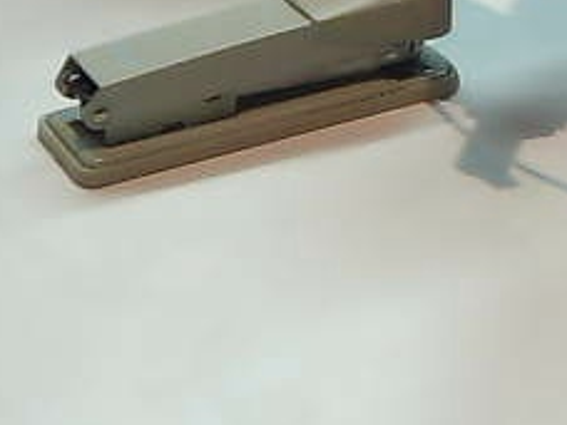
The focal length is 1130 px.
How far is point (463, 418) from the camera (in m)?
0.304
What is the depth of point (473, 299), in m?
0.344
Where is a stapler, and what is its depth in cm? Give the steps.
Pixel: (327, 53)
Edges: (40, 126), (449, 21)
Size in the image = √((449 − 40)² + (126 − 21)²) = 422 px
True size ≈ 15.4 cm
Depth = focal length × true size ÷ size in the image = 1130 × 15.4 ÷ 422 = 41.2 cm
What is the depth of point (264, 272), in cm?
33.8
